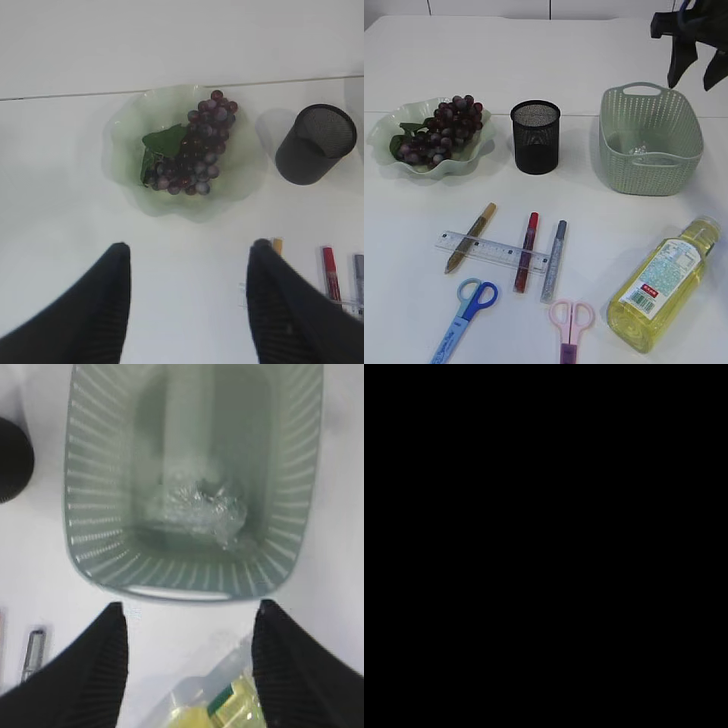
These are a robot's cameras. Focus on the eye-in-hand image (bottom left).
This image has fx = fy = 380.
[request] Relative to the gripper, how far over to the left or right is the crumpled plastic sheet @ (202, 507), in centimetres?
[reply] Right 1.3cm
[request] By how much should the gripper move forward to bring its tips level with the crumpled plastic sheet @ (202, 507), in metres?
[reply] Roughly 0.160m
